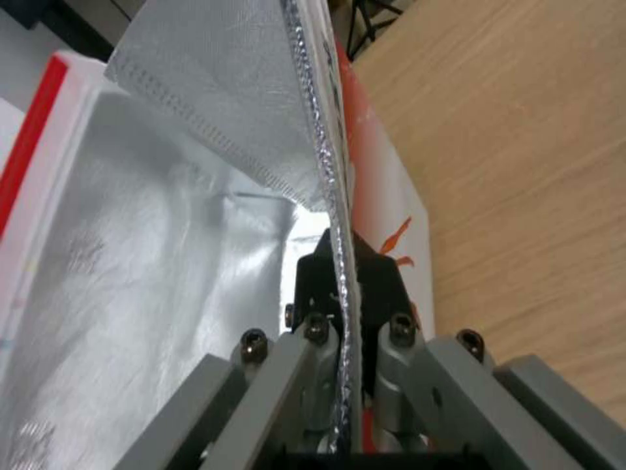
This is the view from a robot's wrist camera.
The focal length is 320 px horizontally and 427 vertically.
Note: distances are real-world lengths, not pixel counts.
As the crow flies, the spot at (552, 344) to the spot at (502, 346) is 4 centimetres.
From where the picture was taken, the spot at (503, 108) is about 35 centimetres away.
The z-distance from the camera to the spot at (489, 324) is 29 centimetres.
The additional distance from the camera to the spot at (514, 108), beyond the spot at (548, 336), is 8 centimetres.
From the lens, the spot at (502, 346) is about 28 centimetres away.
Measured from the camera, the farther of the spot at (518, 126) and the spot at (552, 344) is the spot at (518, 126).
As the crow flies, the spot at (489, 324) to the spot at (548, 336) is 4 centimetres.
